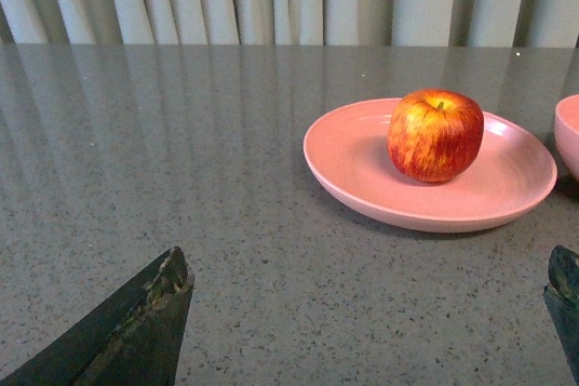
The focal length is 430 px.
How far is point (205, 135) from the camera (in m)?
0.418
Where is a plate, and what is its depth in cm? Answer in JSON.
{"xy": [349, 149], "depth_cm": 37.4}
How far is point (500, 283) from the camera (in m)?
0.247
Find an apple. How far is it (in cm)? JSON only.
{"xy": [436, 133], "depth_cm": 30.1}
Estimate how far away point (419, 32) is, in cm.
70.3
